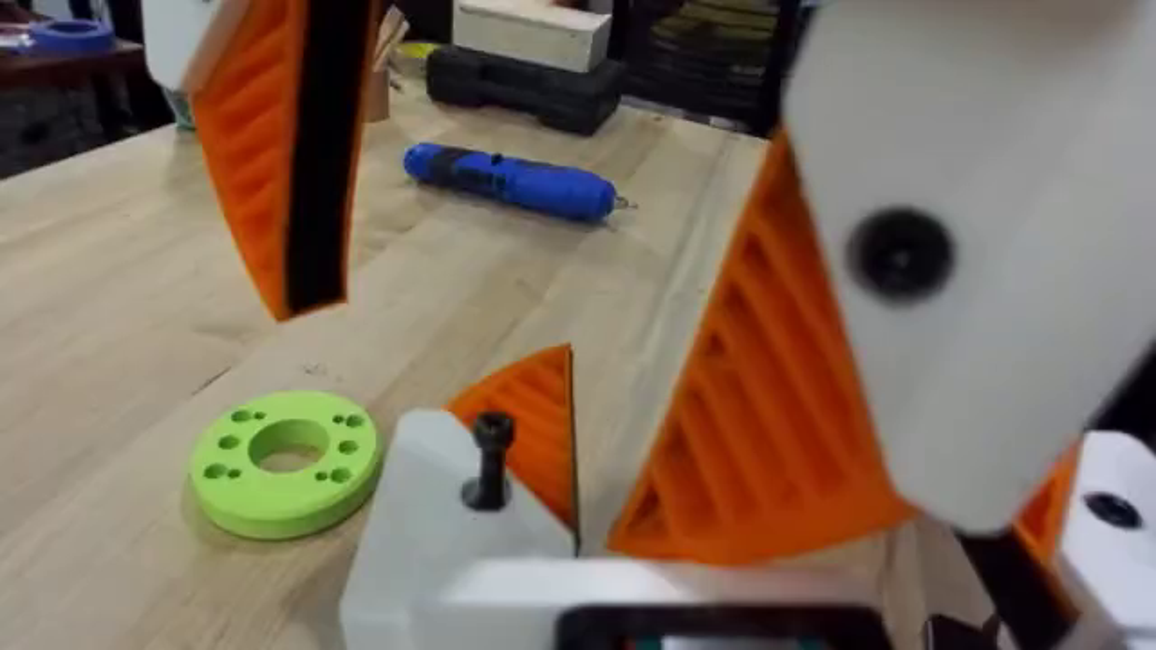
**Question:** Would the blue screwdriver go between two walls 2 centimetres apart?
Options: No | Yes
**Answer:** No

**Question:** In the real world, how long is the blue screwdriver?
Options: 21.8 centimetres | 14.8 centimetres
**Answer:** 21.8 centimetres

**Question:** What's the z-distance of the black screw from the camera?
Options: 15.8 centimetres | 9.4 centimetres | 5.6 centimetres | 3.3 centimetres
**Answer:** 15.8 centimetres

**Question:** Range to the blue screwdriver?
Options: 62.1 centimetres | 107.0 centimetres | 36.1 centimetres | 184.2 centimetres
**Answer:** 62.1 centimetres

